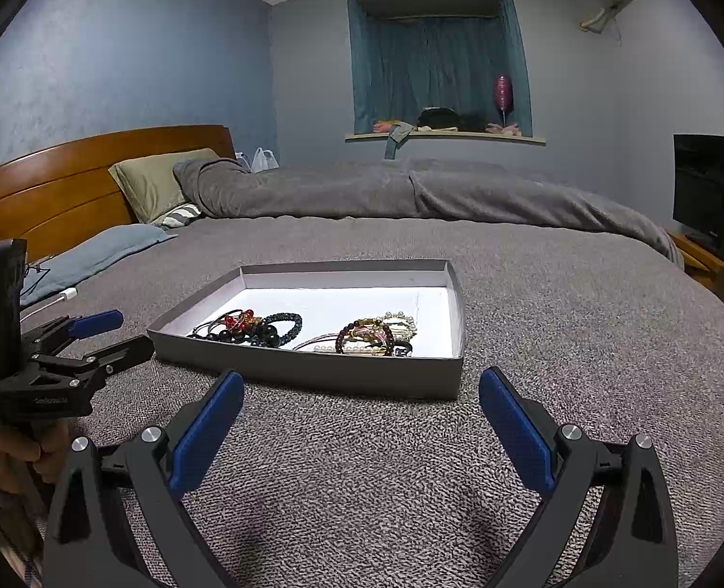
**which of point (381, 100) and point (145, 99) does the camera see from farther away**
point (381, 100)

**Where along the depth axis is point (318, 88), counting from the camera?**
approximately 205.9 centimeters

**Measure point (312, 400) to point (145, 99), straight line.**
approximately 191.1 centimeters

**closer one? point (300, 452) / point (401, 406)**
point (300, 452)

